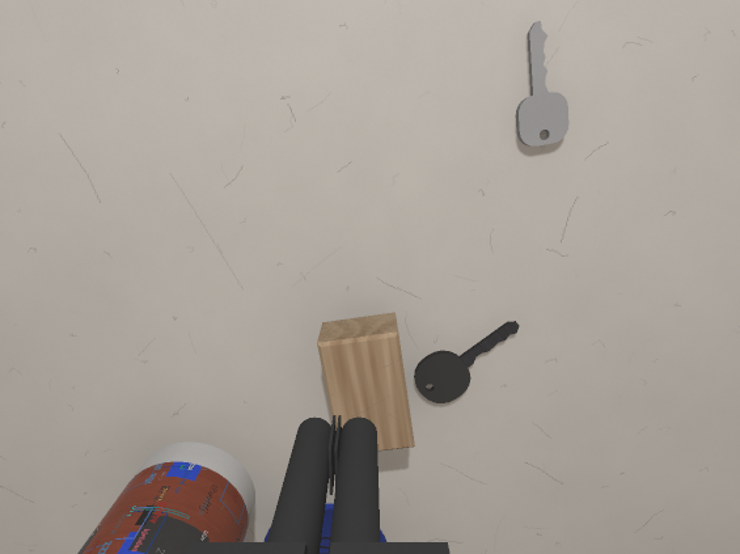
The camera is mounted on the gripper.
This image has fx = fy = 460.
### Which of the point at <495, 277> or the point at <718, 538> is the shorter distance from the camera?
point at <495, 277>

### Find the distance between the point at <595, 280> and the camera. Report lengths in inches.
7.9

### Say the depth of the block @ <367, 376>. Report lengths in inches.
7.2

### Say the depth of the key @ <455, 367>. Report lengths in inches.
8.2

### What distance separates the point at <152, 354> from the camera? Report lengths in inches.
8.2

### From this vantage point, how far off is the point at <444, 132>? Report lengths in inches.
7.2

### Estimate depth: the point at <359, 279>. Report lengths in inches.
7.9

